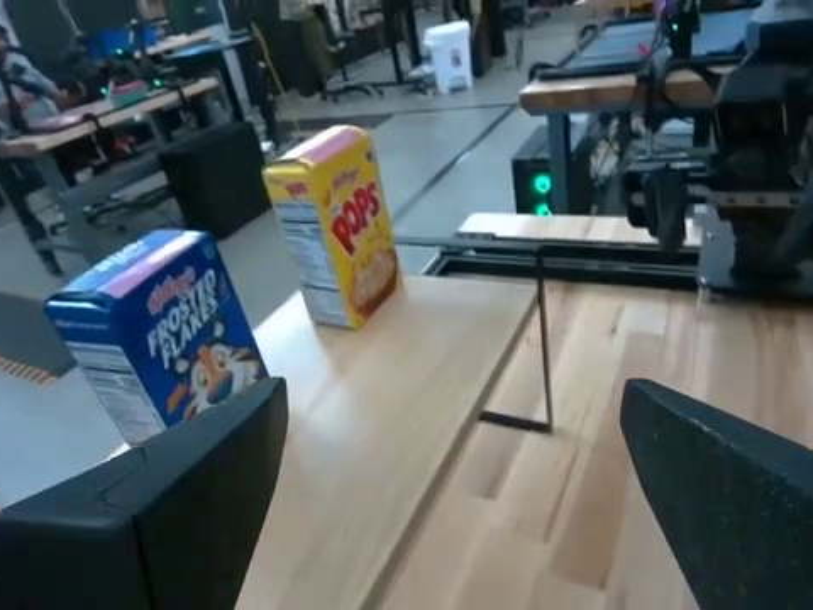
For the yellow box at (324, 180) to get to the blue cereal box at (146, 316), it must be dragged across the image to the left.
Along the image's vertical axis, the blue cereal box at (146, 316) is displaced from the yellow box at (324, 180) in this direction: down.
